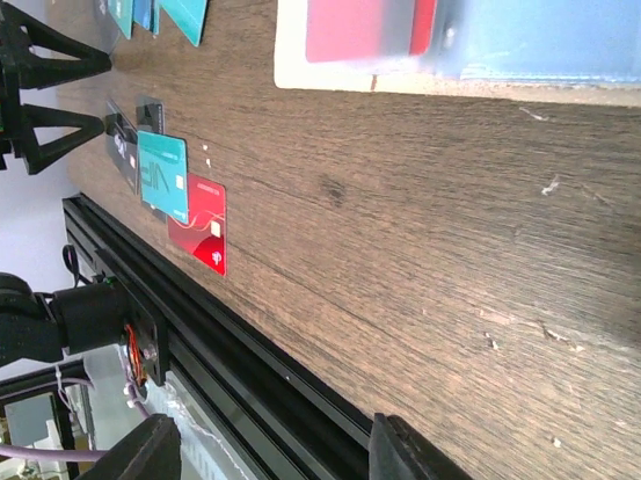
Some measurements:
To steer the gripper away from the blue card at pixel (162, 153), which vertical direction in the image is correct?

down

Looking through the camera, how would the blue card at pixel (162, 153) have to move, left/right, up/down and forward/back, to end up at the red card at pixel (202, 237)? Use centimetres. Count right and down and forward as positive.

+3.2, +6.1, -2.8

